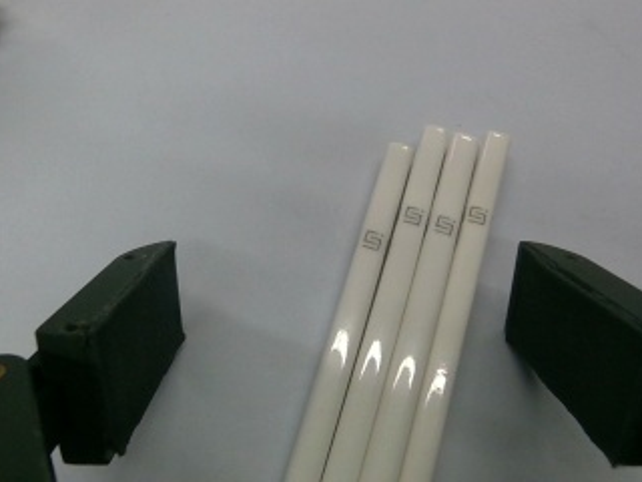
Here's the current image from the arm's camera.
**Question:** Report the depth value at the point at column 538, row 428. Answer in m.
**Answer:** 0.094m

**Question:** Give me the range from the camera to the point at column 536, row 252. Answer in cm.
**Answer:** 8.3cm

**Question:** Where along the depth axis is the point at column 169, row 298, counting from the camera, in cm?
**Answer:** 8.2cm

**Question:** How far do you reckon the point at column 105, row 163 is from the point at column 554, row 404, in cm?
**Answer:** 13.0cm

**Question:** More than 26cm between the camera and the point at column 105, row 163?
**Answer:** nope

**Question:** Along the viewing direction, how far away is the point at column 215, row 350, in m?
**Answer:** 0.100m

